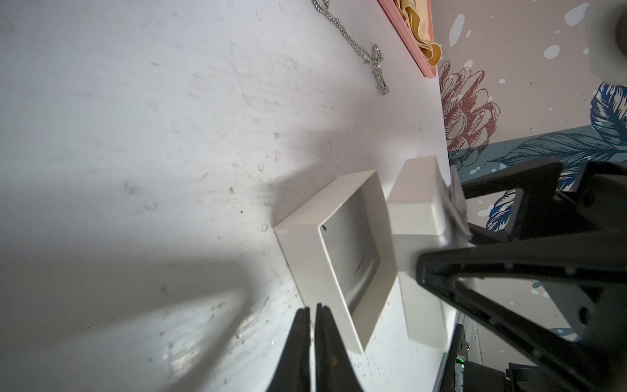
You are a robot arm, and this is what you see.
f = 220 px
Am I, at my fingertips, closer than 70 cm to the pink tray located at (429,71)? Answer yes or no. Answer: yes
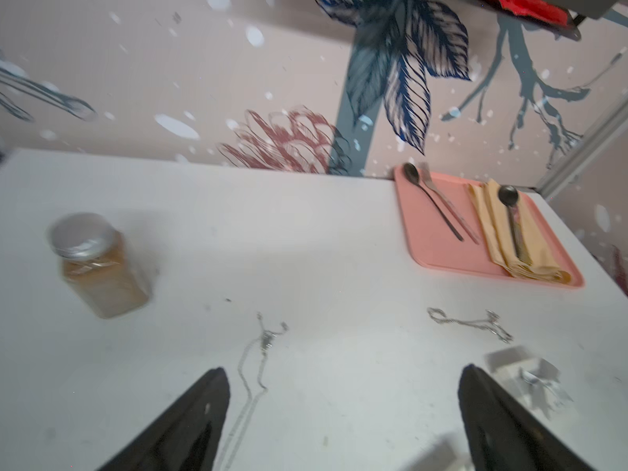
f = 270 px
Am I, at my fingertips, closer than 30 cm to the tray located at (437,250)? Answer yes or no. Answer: no
